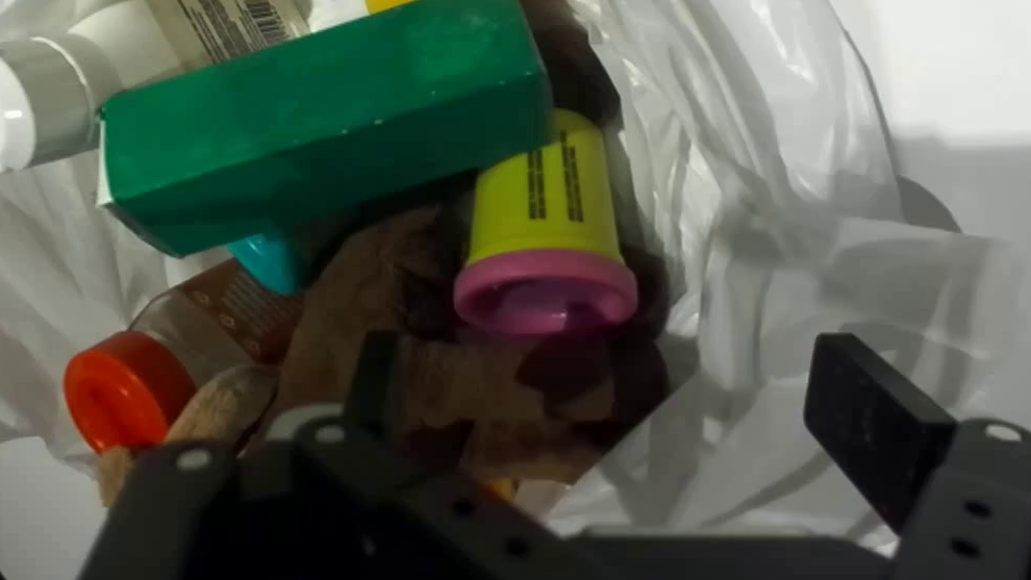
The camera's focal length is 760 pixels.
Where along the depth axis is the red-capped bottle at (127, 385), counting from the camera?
~22.0 cm
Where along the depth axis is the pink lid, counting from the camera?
~21.4 cm
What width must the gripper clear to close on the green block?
~4.6 cm
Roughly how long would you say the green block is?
~11.3 cm
